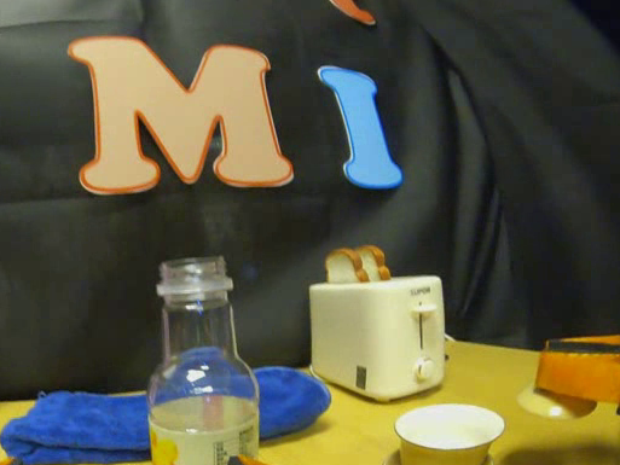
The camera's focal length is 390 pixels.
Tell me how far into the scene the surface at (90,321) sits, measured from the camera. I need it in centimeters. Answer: approx. 45.2cm
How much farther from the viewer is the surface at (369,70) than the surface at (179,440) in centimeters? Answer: approx. 64.6cm
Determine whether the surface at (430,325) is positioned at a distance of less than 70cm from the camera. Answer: yes
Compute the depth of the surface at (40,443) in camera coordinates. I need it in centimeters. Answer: approx. 22.2cm
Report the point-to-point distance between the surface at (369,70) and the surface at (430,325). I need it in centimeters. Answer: approx. 60.5cm
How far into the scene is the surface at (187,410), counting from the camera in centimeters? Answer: approx. 14.4cm
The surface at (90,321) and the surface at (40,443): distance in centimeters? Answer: approx. 25.4cm
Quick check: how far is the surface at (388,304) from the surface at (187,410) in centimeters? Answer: approx. 32.5cm
